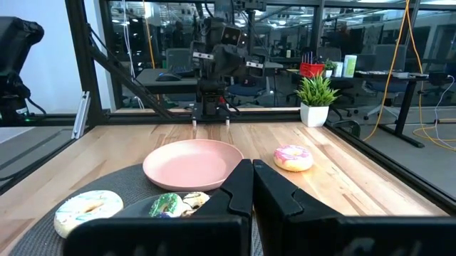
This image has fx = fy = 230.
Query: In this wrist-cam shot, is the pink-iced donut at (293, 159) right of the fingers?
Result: yes
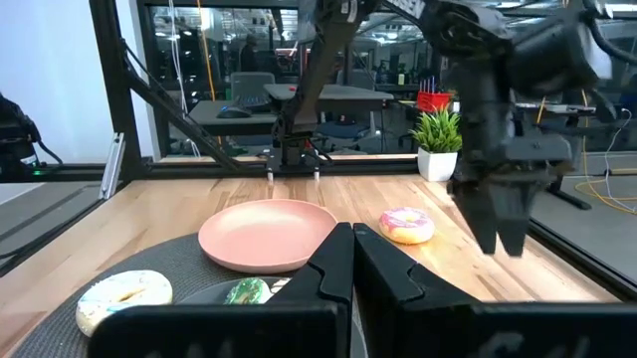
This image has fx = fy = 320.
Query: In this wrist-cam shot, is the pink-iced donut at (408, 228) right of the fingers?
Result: yes
